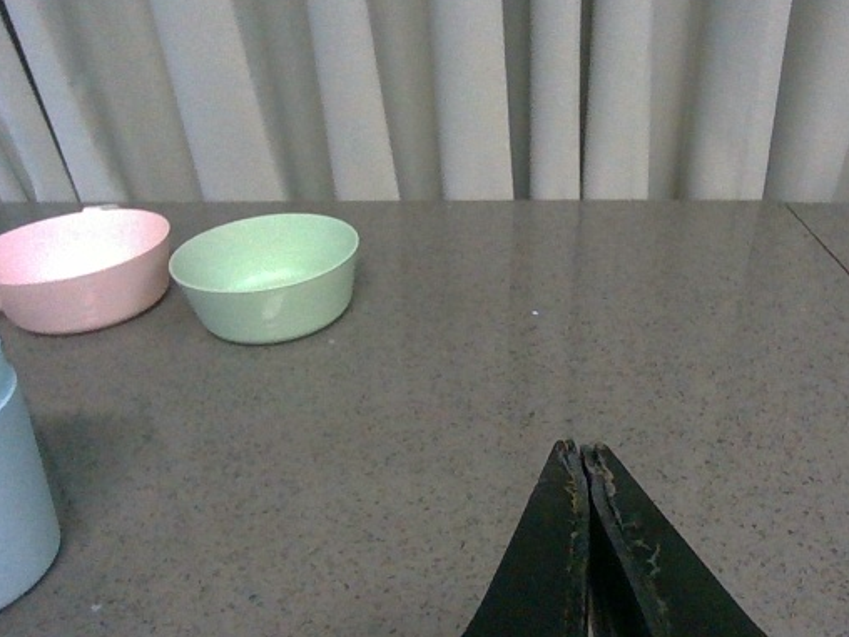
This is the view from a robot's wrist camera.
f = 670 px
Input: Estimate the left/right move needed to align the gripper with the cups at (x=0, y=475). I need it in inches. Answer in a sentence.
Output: In the left-right direction, the cups at (x=0, y=475) is displaced from the claw by 7.4 in to the left.
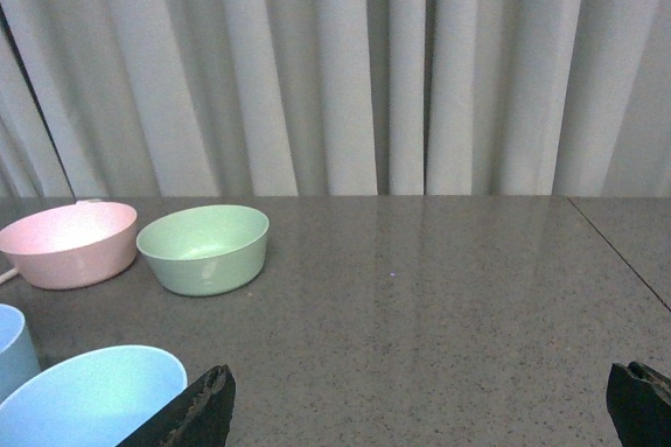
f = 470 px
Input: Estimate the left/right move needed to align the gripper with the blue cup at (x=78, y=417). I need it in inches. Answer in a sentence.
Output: In the left-right direction, the blue cup at (x=78, y=417) is displaced from the claw by 6.0 in to the left.
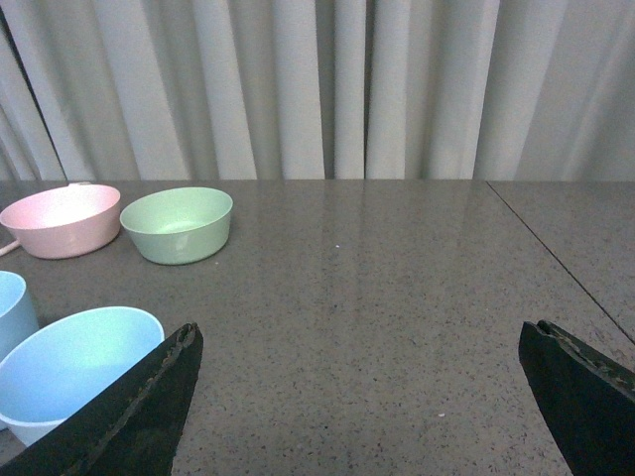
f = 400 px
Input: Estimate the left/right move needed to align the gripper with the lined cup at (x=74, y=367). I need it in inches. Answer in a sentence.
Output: In the left-right direction, the lined cup at (x=74, y=367) is displaced from the claw by 5.9 in to the left.
